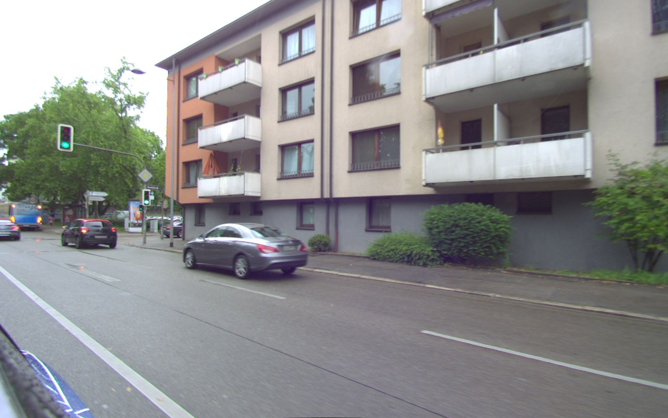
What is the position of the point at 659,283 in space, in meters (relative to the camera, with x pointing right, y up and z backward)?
(7.29, -1.61, -7.64)

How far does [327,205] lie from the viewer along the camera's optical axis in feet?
50.5

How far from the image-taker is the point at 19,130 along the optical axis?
4842cm

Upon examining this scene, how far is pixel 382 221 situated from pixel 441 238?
3.88 metres

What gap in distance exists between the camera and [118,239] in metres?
17.4

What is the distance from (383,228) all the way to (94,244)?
13810 mm

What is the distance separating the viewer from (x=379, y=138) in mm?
13873

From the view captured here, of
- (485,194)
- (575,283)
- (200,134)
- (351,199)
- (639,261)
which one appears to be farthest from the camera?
(200,134)

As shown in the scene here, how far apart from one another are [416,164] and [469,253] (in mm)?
3744

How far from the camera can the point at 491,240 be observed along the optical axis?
982cm

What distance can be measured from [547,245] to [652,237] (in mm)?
2659

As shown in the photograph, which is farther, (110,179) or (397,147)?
(110,179)

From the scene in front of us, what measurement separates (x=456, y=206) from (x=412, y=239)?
1.85 m

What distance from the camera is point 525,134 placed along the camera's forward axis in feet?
37.0

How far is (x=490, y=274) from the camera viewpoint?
9505mm

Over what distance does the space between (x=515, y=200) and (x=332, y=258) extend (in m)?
6.53

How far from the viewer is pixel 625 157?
898 centimetres

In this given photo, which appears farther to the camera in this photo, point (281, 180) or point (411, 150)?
point (281, 180)

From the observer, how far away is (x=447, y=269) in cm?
1044

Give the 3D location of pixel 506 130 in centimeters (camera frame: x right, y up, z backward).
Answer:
(590, 250, -1154)

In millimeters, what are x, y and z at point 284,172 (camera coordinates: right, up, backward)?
(-2199, 1702, -17274)

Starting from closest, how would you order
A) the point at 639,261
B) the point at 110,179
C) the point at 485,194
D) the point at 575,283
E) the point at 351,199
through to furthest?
the point at 575,283
the point at 639,261
the point at 485,194
the point at 351,199
the point at 110,179

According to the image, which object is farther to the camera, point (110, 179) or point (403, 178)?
point (110, 179)
